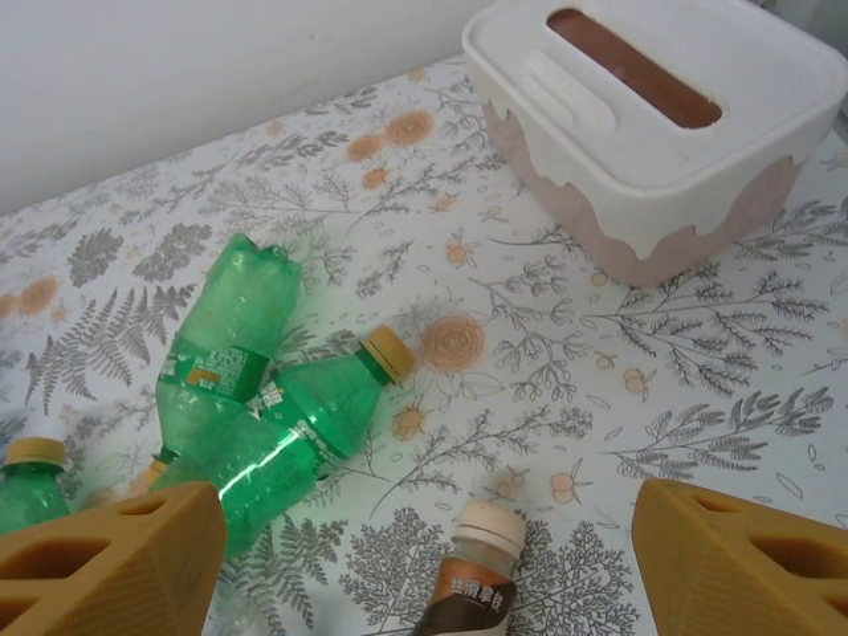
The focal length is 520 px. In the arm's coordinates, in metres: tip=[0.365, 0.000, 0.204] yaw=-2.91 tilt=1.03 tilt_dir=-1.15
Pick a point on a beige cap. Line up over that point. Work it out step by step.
Beige cap: at (486, 522)
Where the gripper would land: (542, 581)
Offset right in the image ≈ -0.019 m
Offset up in the image ≈ 0.023 m
Image right, in the arm's axes = (cos(yaw), sin(yaw)) = (cos(-2.91), sin(-2.91)) = (-0.973, -0.230)
Image up, in the arm's axes = (-sin(yaw), cos(yaw)) = (0.230, -0.973)
Move = offset right × image right + offset up × image up = -0.019 × (-0.973, -0.230) + 0.023 × (0.230, -0.973) = (0.024, -0.018) m
Goal = tip + move = (0.365, 0.000) + (0.024, -0.018) = (0.389, -0.018) m
Distance to move = √(0.024² + (-0.018)²) = 0.030 m
Lined up before moving (within 0.02 m)? 0.030 ≥ 0.02, so no
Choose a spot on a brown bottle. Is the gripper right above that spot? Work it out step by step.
Brown bottle: at (475, 590)
Where the gripper would land: (542, 581)
Offset right in the image ≈ -0.025 m
Offset up in the image ≈ -0.005 m
Image right, in the arm's axes = (cos(yaw), sin(yaw)) = (cos(-2.91), sin(-2.91)) = (-0.973, -0.230)
Image up, in the arm's axes = (-sin(yaw), cos(yaw)) = (0.230, -0.973)
Move = offset right × image right + offset up × image up = -0.025 × (-0.973, -0.230) + (-0.005) × (0.230, -0.973) = (0.023, 0.011) m
Goal = tip + move = (0.365, 0.000) + (0.023, 0.011) = (0.388, 0.011) m
Distance to move = √(0.023² + 0.011²) = 0.025 m
Lined up (within 0.02 m)? 0.025 ≥ 0.02, so no
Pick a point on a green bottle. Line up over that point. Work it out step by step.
Green bottle: at (269, 460)
Where the gripper would land: (542, 581)
Offset right in the image ≈ -0.121 m
Offset up in the image ≈ 0.053 m
Image right, in the arm's axes = (cos(yaw), sin(yaw)) = (cos(-2.91), sin(-2.91)) = (-0.973, -0.230)
Image up, in the arm's axes = (-sin(yaw), cos(yaw)) = (0.230, -0.973)
Move = offset right × image right + offset up × image up = -0.121 × (-0.973, -0.230) + 0.053 × (0.230, -0.973) = (0.130, -0.024) m
Goal = tip + move = (0.365, 0.000) + (0.130, -0.024) = (0.495, -0.024) m
Distance to move = √(0.130² + (-0.024)²) = 0.132 m
Lined up before moving (within 0.02 m)? 0.132 ≥ 0.02, so no
